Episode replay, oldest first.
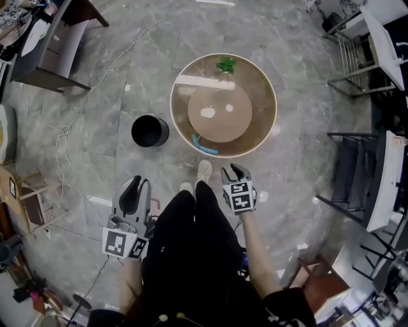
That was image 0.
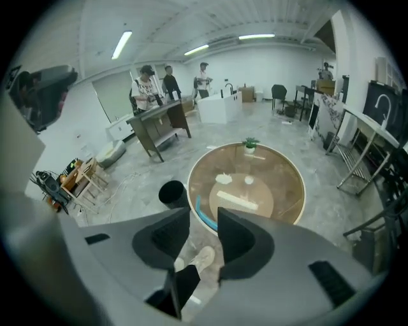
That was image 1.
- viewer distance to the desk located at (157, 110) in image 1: 110.2 cm.
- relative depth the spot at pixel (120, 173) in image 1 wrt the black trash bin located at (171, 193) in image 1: 62.8 cm.
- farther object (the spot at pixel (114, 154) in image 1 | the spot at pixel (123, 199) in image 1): The spot at pixel (114, 154) in image 1.
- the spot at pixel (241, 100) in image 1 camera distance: 249.8 cm.
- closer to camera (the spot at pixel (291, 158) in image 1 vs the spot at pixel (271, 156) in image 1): The spot at pixel (271, 156) in image 1.
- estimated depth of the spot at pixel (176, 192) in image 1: 82.8 cm.
